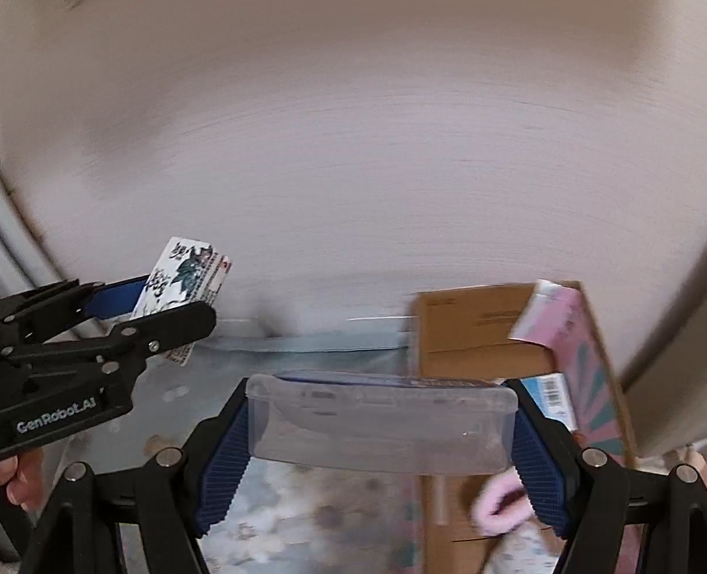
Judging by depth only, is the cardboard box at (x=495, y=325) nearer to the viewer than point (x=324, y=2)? No.
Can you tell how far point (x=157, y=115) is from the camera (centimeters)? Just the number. 24.6
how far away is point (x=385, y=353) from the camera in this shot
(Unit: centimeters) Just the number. 41.6
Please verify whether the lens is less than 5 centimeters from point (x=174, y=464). No.
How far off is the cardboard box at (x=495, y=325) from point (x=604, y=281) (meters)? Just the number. 0.141
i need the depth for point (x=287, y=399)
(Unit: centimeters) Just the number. 9.4
